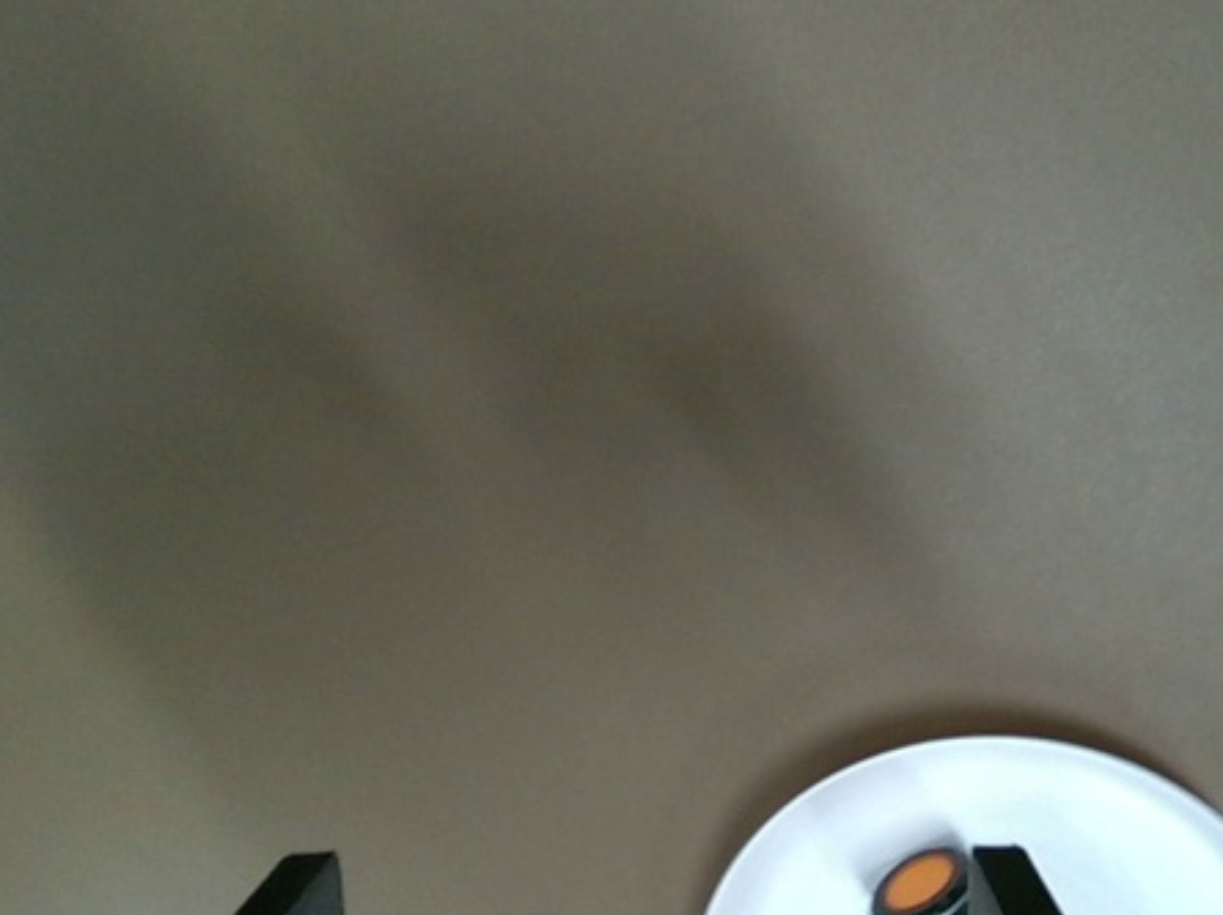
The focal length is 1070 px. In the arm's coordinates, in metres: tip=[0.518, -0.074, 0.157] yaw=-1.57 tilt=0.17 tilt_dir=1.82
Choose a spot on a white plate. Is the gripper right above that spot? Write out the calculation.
White plate: at (1161, 847)
Spot straight below the gripper: (773, 595)
Offset right in the image ≈ 0.115 m
Offset up in the image ≈ -0.070 m
Image right, in the arm's axes = (cos(yaw), sin(yaw)) = (cos(-1.57), sin(-1.57)) = (0.001, -1.000)
Image up, in the arm's axes = (-sin(yaw), cos(yaw)) = (1.000, 0.001)
Move = offset right × image right + offset up × image up = 0.115 × (0.001, -1.000) + (-0.070) × (1.000, 0.001) = (-0.070, -0.115) m
New position = tip + move = (0.518, -0.074) + (-0.070, -0.115) = (0.448, -0.189) m
Length of the move = √((-0.070)² + (-0.115)²) = 0.135 m
Lined up (within 0.02 m)? 0.135 ≥ 0.02, so no
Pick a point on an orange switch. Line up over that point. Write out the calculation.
Orange switch: at (922, 894)
Spot straight below the gripper: (773, 595)
Offset right in the image ≈ 0.046 m
Offset up in the image ≈ -0.081 m
Image right, in the arm's axes = (cos(yaw), sin(yaw)) = (cos(-1.57), sin(-1.57)) = (0.001, -1.000)
Image up, in the arm's axes = (-sin(yaw), cos(yaw)) = (1.000, 0.001)
Move = offset right × image right + offset up × image up = 0.046 × (0.001, -1.000) + (-0.081) × (1.000, 0.001) = (-0.081, -0.046) m
New position = tip + move = (0.518, -0.074) + (-0.081, -0.046) = (0.437, -0.120) m
Length of the move = √((-0.081)² + (-0.046)²) = 0.093 m
Lined up already (within 0.02 m)? 0.093 ≥ 0.02, so no
